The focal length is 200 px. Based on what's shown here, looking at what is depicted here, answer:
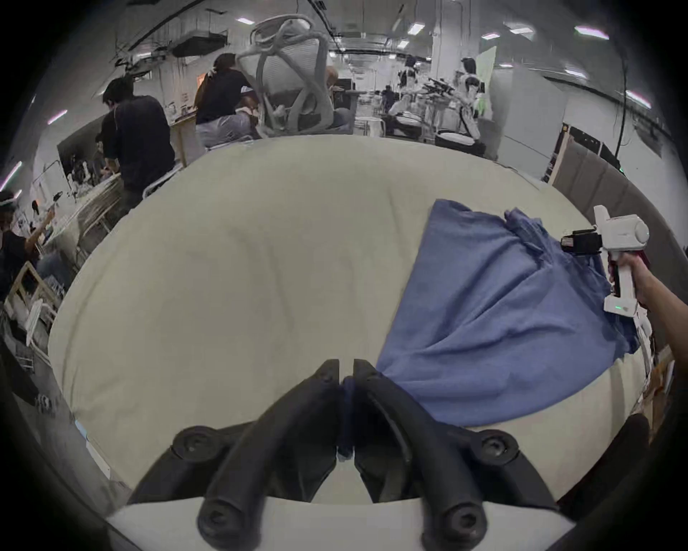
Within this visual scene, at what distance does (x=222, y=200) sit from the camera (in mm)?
379

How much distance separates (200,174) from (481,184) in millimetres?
915

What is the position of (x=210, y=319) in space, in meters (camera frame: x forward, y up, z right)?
(0.195, -0.048, -0.152)

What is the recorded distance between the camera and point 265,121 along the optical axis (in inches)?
34.86

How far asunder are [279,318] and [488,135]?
3.78 metres

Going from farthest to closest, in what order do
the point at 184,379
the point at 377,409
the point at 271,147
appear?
the point at 271,147 → the point at 184,379 → the point at 377,409

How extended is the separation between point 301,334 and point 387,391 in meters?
0.13

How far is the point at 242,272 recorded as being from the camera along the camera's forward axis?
242 millimetres

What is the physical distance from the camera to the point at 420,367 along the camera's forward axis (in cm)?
16.3

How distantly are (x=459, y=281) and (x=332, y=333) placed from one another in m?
0.16

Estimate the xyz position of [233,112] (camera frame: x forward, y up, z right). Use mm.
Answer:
(890, 1042, -704)

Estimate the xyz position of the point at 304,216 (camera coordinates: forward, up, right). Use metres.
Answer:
(0.322, 0.098, -0.065)

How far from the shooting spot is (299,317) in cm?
20.2

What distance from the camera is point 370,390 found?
79 mm

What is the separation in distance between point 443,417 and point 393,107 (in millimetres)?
3859

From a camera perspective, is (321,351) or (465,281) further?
(465,281)

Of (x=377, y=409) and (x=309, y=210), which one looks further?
(x=309, y=210)

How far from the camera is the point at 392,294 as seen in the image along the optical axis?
0.729ft

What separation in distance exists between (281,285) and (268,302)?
2.6cm

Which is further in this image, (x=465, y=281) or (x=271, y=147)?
(x=271, y=147)

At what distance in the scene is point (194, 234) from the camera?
0.30 metres

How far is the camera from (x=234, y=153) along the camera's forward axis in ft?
2.18

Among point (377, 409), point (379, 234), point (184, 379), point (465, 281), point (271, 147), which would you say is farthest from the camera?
point (271, 147)
